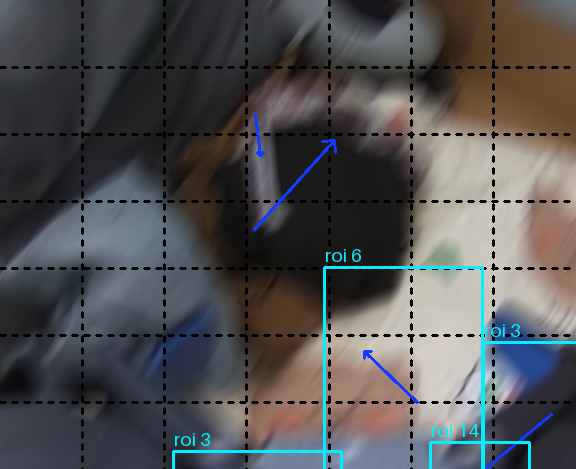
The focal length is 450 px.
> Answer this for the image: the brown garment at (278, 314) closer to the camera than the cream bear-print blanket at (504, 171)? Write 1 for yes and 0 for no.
1
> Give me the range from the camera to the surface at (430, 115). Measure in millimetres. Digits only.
713
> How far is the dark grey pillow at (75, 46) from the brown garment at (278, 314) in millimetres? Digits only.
430
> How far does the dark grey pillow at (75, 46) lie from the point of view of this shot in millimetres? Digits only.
483
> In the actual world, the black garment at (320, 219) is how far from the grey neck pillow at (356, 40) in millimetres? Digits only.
317
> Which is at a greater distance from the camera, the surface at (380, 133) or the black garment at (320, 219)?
surface at (380, 133)
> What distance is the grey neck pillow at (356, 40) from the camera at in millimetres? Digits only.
662
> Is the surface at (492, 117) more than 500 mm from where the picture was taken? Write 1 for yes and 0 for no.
1
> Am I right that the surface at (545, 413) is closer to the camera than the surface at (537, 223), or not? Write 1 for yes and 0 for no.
1
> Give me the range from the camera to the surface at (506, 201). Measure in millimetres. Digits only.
646
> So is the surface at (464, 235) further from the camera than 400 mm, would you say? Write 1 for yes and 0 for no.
1
